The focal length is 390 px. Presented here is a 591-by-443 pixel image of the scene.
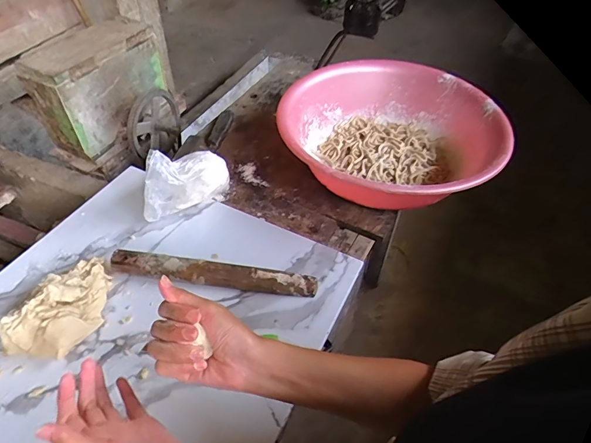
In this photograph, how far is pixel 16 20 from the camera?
5.075 feet

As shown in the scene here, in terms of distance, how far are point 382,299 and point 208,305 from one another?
4.362 ft

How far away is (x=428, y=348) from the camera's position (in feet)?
5.109

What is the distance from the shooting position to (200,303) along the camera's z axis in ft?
1.159

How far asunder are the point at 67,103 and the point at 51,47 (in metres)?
0.163

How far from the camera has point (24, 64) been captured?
90.1 cm

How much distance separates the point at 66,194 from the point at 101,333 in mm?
646

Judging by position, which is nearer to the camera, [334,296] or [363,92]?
[334,296]

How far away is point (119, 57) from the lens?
1027mm

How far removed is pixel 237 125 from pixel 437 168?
0.454m

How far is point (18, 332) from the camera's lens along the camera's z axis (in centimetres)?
49.5

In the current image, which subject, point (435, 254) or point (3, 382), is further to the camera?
point (435, 254)

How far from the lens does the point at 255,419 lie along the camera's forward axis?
1.536 ft

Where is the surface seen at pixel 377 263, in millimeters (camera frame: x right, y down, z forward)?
(313, 162, 1487)

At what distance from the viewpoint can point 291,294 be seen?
1.900 ft

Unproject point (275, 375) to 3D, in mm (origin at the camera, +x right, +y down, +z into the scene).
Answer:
(-18, 138, 347)

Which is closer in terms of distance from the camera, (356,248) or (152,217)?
(152,217)

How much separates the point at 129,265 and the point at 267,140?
428 mm

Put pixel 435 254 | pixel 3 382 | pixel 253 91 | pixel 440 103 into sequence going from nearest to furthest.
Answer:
1. pixel 3 382
2. pixel 440 103
3. pixel 253 91
4. pixel 435 254

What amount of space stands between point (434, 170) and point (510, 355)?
55.0 cm

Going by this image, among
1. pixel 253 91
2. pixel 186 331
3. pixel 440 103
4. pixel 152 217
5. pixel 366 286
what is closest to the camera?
pixel 186 331

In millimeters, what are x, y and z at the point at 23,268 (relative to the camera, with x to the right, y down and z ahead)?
(-429, 74, 615)

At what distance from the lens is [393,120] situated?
90.1 centimetres
